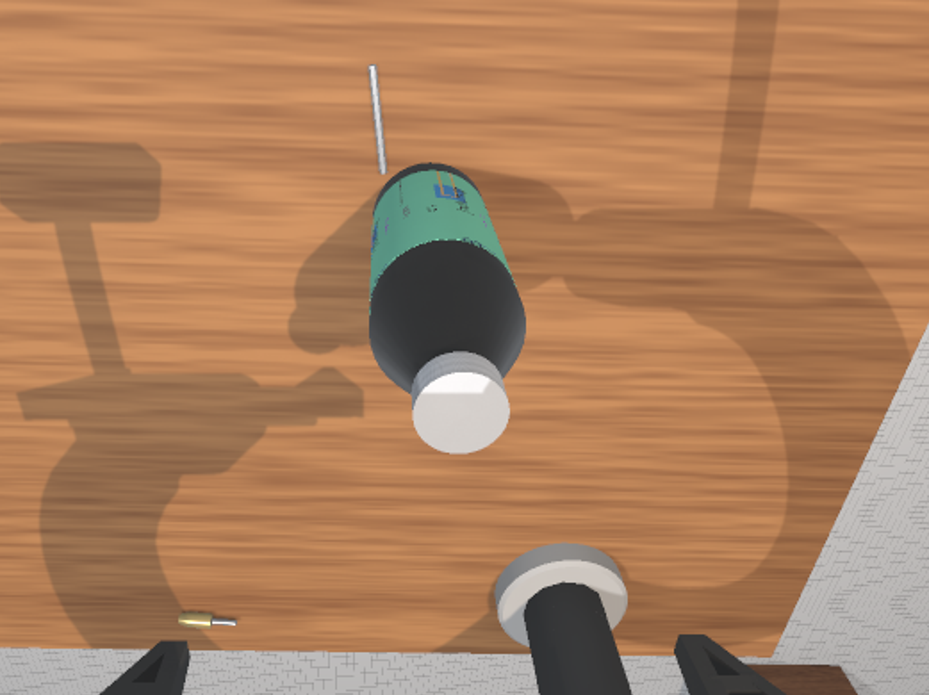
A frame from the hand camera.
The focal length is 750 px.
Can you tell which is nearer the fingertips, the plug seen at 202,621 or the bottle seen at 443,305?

the bottle

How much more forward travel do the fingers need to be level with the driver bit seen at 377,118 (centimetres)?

approx. 27.9 centimetres

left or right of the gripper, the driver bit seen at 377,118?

left

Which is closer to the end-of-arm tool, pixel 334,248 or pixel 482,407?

pixel 482,407

